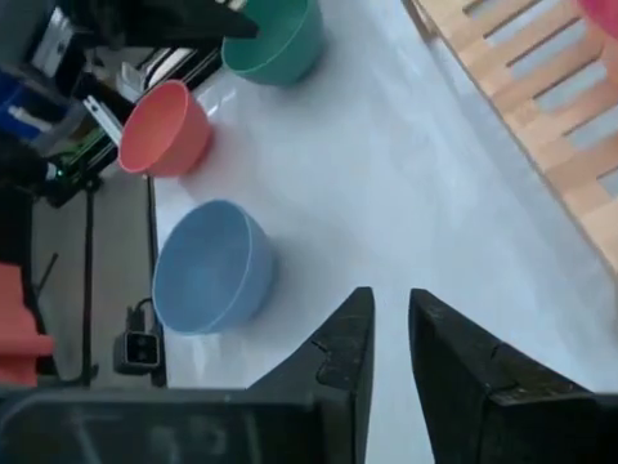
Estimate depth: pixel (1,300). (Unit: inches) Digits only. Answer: 108.3
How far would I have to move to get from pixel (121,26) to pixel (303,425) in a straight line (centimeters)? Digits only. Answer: 27.8
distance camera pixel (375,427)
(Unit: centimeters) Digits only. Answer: 37.9
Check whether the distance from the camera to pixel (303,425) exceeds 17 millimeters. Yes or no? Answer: Yes
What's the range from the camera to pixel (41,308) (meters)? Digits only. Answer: 2.858
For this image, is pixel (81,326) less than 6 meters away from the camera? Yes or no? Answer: Yes
